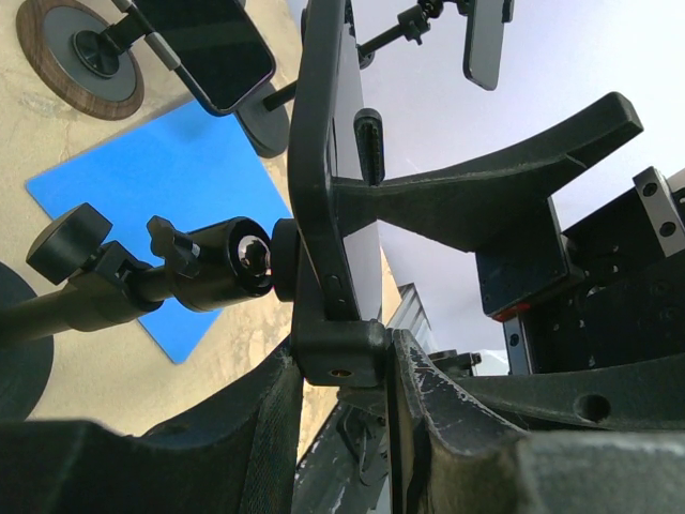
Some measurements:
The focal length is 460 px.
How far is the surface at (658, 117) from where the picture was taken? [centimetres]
62.5 cm
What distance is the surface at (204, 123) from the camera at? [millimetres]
447 mm
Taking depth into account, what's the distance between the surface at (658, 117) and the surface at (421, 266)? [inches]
17.2 in
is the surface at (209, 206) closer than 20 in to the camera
yes
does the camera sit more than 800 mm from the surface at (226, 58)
no
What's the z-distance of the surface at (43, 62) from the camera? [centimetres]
32.7 cm
